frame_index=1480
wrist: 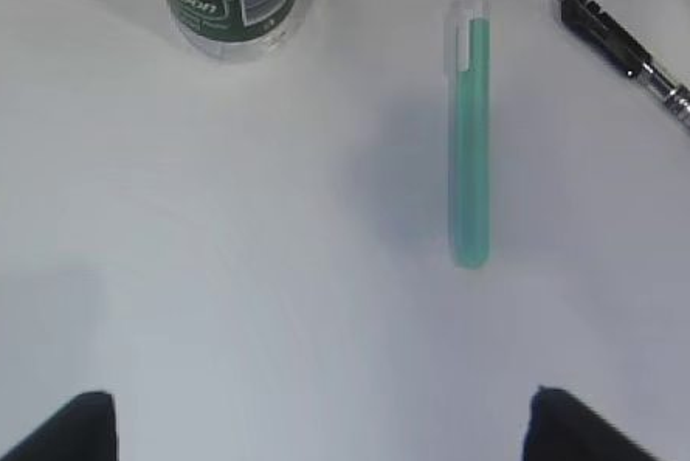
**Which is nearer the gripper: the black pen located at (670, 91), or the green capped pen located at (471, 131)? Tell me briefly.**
It's the green capped pen that's closer.

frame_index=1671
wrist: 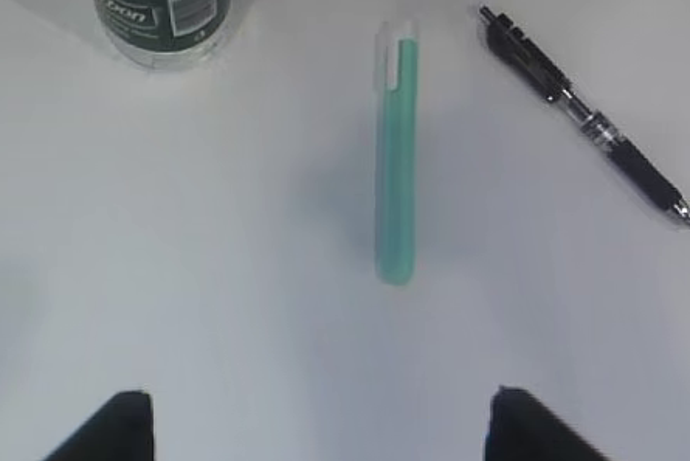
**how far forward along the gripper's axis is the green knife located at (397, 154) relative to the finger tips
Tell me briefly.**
About 246 millimetres along the axis.

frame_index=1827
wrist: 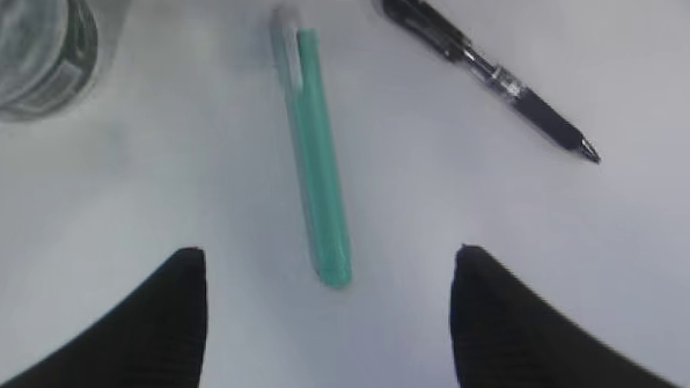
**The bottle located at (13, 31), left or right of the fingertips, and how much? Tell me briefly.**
Approximately 75 millimetres to the left.

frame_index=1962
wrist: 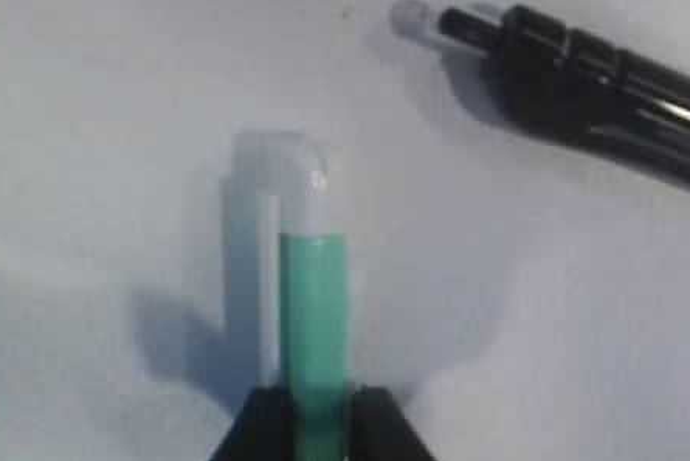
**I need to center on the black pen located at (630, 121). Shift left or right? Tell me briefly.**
The answer is right.

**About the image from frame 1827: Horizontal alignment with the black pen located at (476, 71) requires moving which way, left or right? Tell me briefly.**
Pretty sure it's right.

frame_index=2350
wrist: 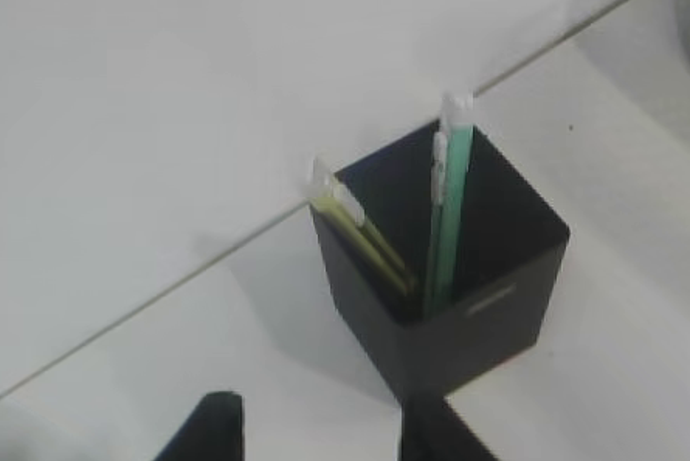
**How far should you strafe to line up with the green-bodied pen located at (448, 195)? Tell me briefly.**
Roughly 54 millimetres to the right.

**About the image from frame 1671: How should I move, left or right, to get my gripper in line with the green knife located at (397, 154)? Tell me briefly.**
Right, judging by the image.

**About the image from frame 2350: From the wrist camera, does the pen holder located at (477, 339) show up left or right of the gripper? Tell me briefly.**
The answer is right.

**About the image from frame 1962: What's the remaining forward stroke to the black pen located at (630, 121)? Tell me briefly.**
I'd say 10 millimetres.

